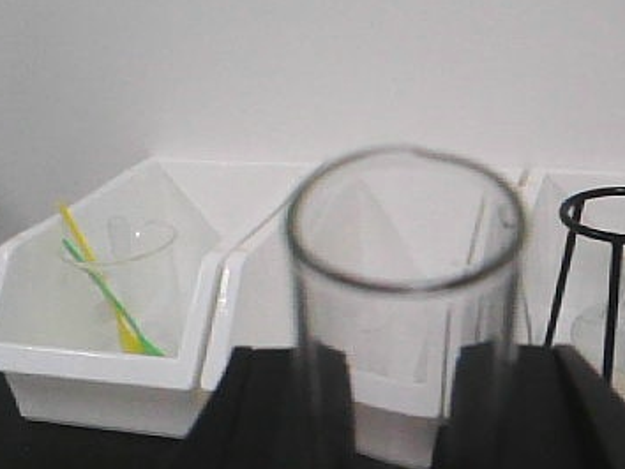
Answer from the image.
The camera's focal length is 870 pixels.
| nearest to cam (pixel <301, 164>|pixel <316, 242>) | Pixel <316, 242>. |
| viewer distance to pixel <479, 189> | 12 cm. |
| distant one of pixel <27, 311>, pixel <495, 249> | Pixel <27, 311>. |
